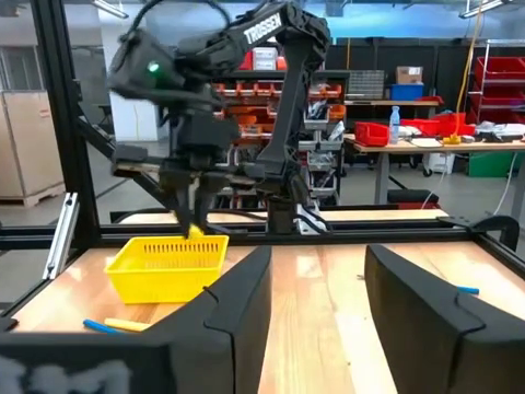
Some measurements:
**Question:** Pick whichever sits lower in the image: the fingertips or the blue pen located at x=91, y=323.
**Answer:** the blue pen located at x=91, y=323

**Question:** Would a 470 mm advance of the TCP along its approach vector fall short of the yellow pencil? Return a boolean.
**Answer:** false

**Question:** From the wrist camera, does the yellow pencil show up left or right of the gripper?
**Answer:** left

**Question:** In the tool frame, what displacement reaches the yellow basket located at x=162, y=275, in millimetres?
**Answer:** left by 170 mm / down by 198 mm / forward by 294 mm

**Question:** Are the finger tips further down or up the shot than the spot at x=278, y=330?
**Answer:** up

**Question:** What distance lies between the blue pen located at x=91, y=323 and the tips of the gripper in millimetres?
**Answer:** 425 mm

